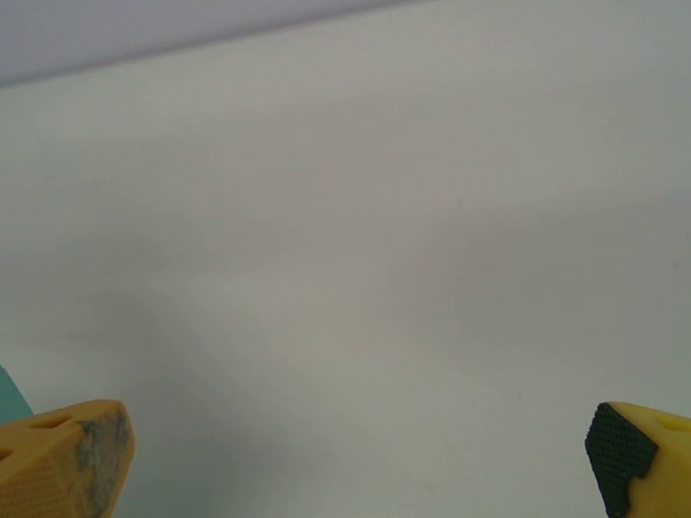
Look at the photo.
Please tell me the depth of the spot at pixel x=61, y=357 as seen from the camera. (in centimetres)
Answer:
39.5 centimetres.
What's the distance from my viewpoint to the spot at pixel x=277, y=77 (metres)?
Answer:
0.494 metres.
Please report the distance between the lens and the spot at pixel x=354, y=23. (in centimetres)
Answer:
50.1 centimetres.
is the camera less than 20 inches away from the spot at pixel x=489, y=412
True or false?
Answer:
True.
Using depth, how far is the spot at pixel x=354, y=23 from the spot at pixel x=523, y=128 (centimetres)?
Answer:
24.5 centimetres.
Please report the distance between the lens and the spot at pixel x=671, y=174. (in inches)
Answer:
12.2 inches.
